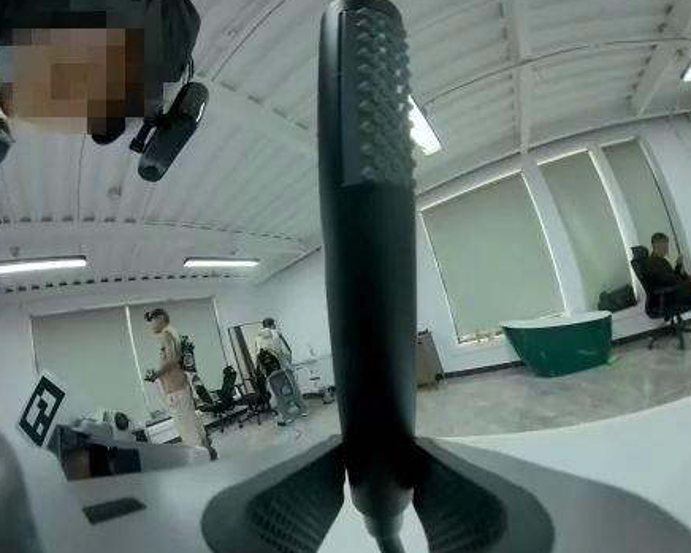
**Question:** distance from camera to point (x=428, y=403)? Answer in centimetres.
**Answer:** 251.1 cm

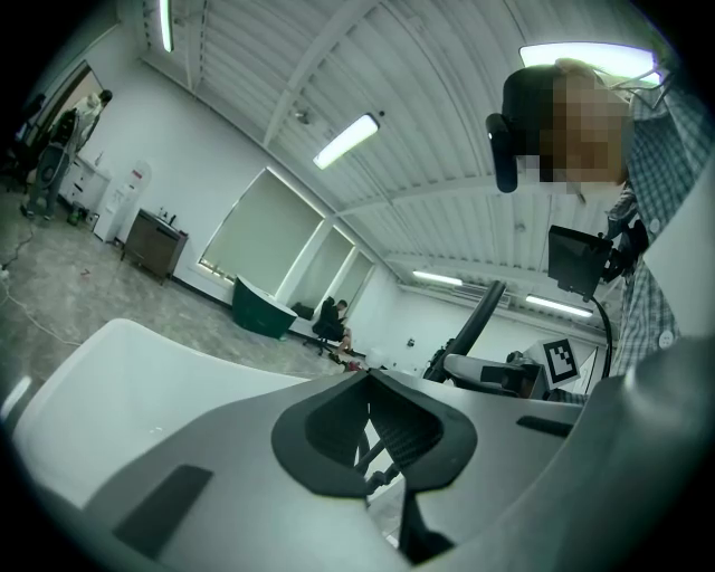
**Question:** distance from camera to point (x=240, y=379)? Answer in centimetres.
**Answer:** 66.9 cm

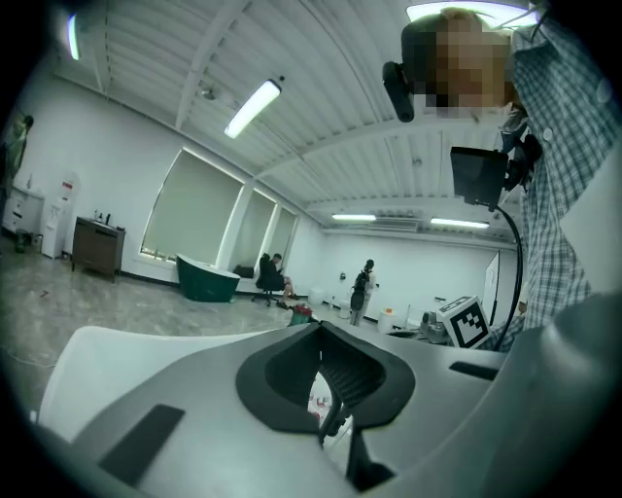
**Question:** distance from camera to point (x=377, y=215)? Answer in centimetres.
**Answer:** 384.7 cm

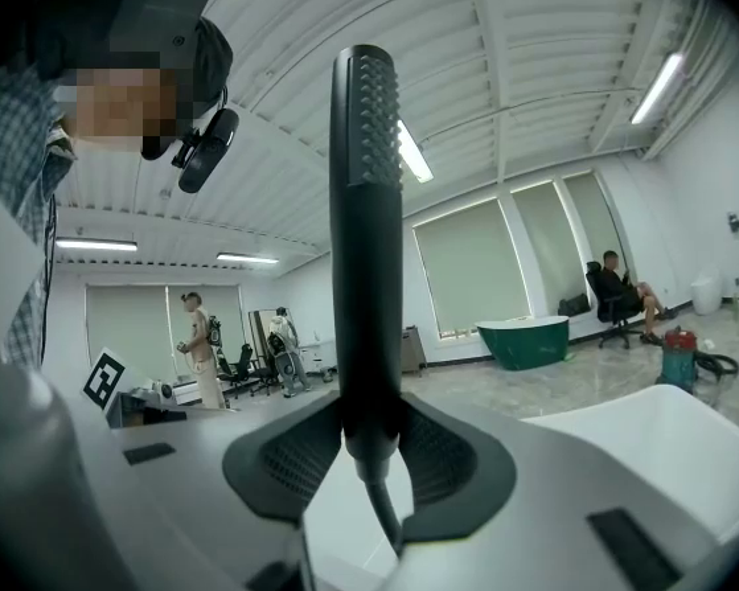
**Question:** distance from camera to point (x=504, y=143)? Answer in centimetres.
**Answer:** 181.7 cm

